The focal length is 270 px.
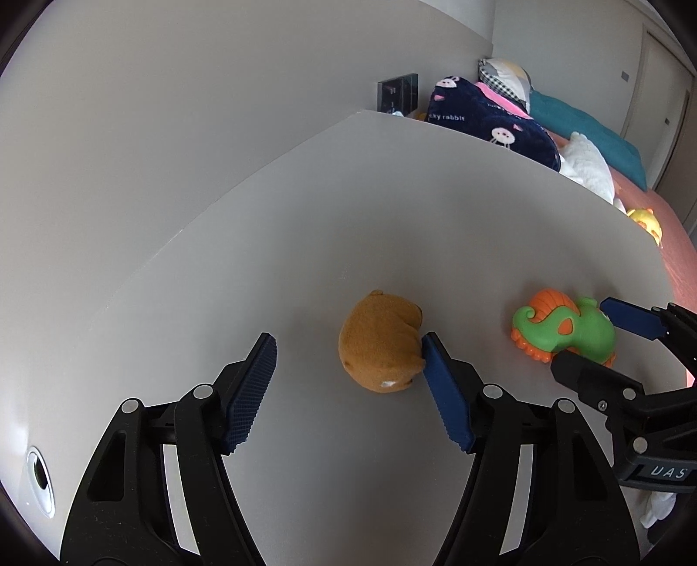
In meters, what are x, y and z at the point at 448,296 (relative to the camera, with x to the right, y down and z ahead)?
(0.057, 0.011, 0.148)

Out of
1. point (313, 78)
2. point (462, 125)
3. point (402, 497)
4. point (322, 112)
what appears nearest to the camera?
point (402, 497)

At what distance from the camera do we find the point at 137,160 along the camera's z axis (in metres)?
0.13

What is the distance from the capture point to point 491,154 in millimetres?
264

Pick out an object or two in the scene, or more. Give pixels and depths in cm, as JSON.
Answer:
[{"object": "seahorse", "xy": [562, 329], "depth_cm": 10.6}, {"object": "small brown plush animal", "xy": [380, 344], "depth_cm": 9.8}, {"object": "grey table", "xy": [436, 209], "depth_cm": 19.5}]

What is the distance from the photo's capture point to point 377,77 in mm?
335

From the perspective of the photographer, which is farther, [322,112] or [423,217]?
[322,112]

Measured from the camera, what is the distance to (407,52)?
0.37 m

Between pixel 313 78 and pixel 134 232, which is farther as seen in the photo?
pixel 313 78

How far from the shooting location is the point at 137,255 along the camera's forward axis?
0.16 metres

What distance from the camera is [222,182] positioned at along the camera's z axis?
20.8 centimetres

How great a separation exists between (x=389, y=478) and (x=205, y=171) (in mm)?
241

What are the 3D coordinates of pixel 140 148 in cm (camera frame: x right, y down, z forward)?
(-14.3, -8.8, 12.6)

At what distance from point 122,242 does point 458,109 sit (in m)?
0.56

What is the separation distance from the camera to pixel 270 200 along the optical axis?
206 mm

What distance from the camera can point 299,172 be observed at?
9.14 inches

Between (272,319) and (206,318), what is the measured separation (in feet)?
0.14

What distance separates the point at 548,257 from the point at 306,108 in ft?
0.91
